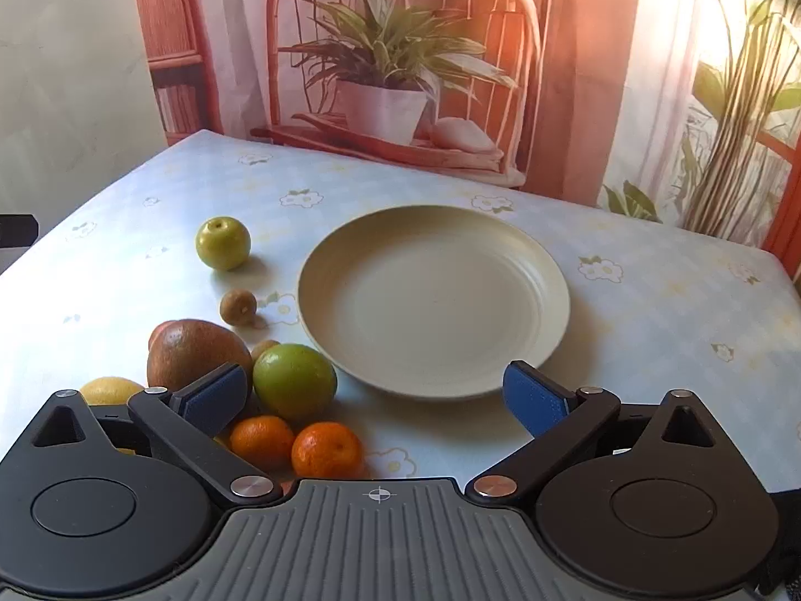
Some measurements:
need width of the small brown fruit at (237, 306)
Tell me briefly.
Probably around 2.8 centimetres.
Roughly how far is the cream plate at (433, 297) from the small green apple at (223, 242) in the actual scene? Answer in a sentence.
I'd say 17.2 centimetres.
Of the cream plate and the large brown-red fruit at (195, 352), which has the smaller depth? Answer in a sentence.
The large brown-red fruit is closer to the camera.
